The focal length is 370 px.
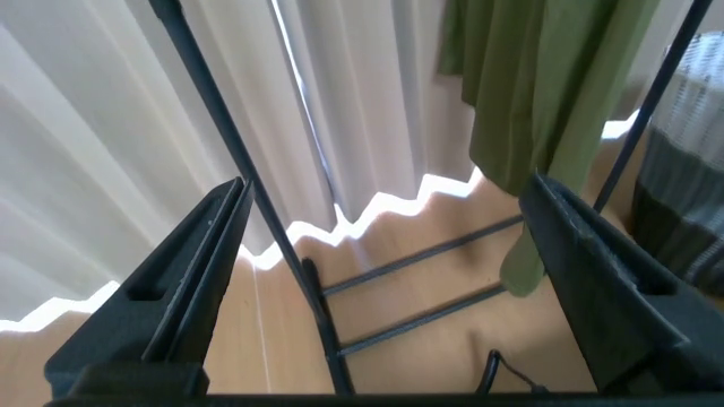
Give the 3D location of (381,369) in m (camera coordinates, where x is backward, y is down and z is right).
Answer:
(-0.800, 0.364, 0.053)

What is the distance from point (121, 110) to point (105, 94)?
33mm

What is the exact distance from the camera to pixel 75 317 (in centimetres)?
95.6

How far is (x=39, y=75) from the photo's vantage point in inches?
21.28

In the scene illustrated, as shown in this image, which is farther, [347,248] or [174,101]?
[347,248]

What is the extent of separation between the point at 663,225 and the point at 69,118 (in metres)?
1.124

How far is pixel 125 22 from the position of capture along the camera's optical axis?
0.525 m

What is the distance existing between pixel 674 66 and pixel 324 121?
59.2 centimetres

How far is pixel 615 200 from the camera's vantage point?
0.938m

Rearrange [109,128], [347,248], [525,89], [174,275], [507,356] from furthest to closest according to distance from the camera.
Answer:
[347,248]
[507,356]
[109,128]
[525,89]
[174,275]

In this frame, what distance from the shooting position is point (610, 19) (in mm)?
348

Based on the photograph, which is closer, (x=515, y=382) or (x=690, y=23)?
(x=690, y=23)

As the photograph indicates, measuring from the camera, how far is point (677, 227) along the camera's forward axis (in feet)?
2.328

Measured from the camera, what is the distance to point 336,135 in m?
0.782

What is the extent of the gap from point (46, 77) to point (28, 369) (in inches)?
30.25

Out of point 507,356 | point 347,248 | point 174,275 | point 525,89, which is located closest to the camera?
point 174,275

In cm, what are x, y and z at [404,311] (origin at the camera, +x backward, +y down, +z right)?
(-86.5, 25.7, 11.0)

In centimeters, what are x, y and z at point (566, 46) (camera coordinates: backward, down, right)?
(-37.7, -16.0, 21.5)

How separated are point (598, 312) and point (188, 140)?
704 mm

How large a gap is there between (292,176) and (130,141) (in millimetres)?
315

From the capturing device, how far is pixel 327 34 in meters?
0.628

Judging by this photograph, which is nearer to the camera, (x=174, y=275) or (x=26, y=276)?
(x=174, y=275)

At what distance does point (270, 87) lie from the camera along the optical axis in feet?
2.187
